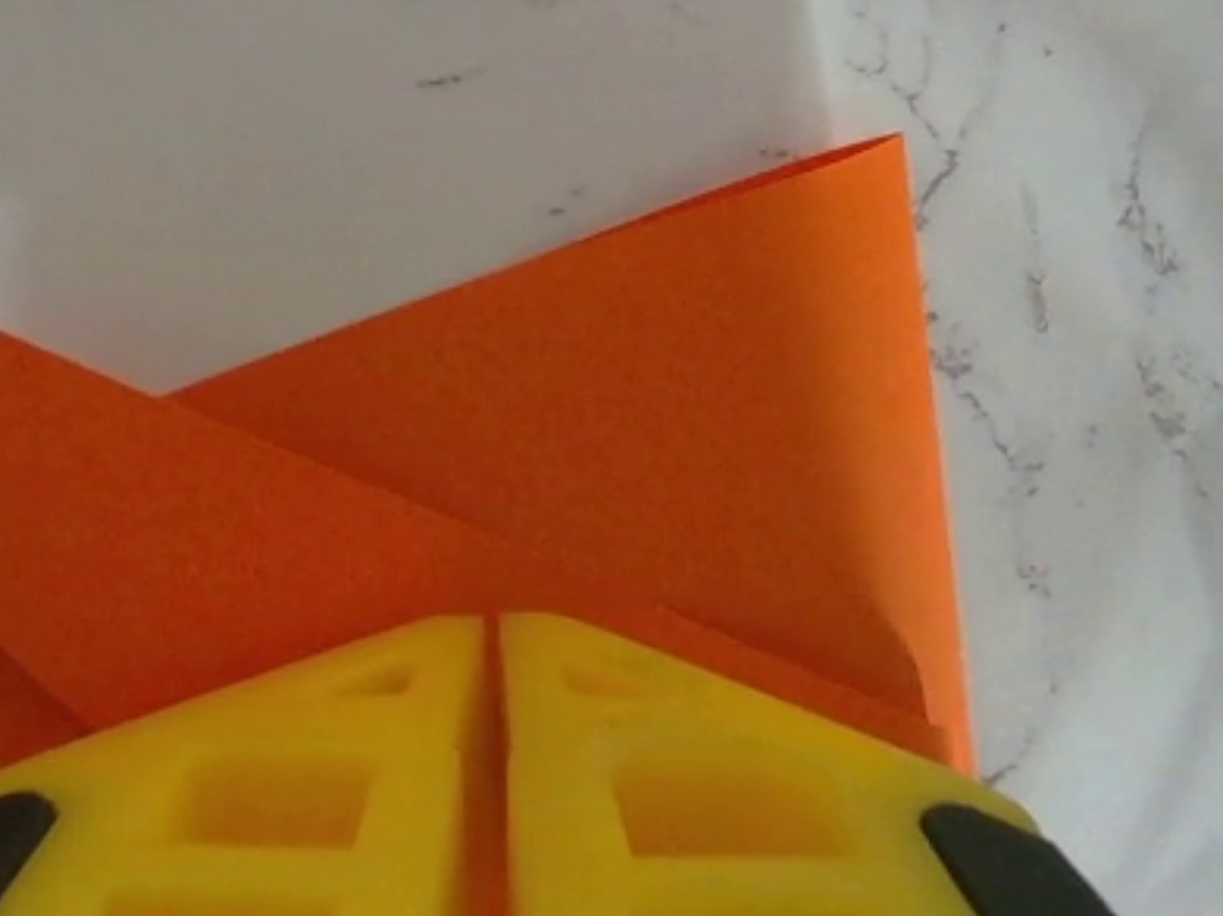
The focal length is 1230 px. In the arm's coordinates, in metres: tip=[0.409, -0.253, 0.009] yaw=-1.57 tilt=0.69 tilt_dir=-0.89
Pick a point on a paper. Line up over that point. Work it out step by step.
Paper: pixel (667, 398)
Spot straight below the gripper: (486, 676)
Error right in the image ≈ 0.014 m
Error up in the image ≈ 0.021 m
Image right, in the arm's axes = (cos(yaw), sin(yaw)) = (cos(-1.57), sin(-1.57)) = (0.001, -1.000)
Image up, in the arm's axes = (-sin(yaw), cos(yaw)) = (1.000, 0.001)
Move = error right * image right + error up * image up = 0.014 * (0.001, -1.000) + 0.021 * (1.000, 0.001) = (0.021, -0.014) m
Goal = tip + move = (0.409, -0.253) + (0.021, -0.014) = (0.430, -0.267) m
Distance to move = sqrt(0.021^2 + (-0.014)^2) = 0.025 m
Lined up before the move (within 0.02 m)? 0.025 >= 0.02, so no
